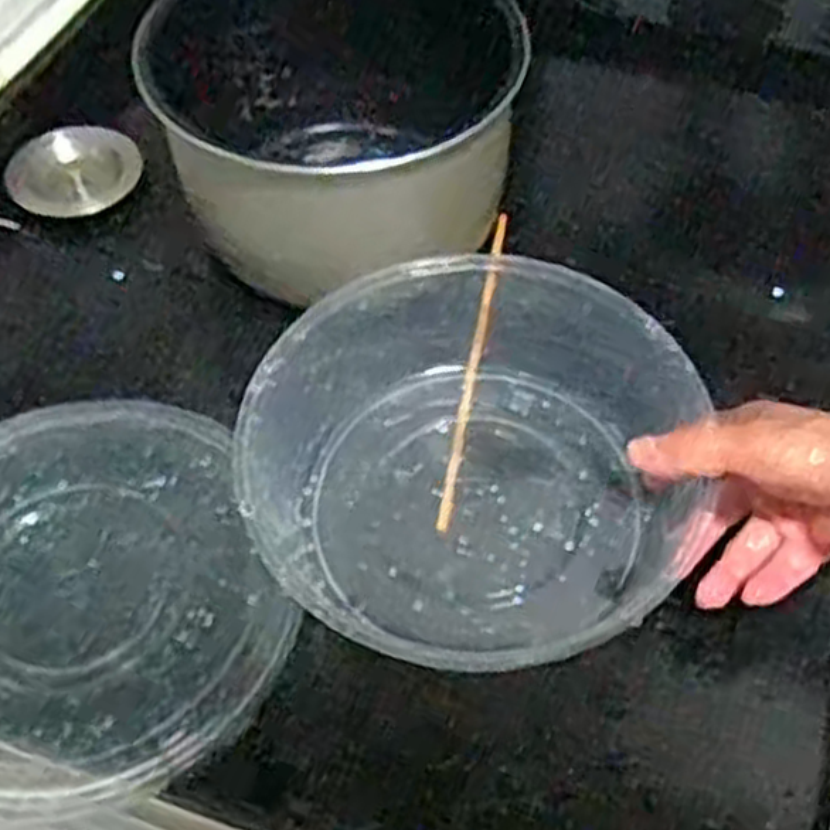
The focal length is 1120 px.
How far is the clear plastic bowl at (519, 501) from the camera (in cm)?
57.2
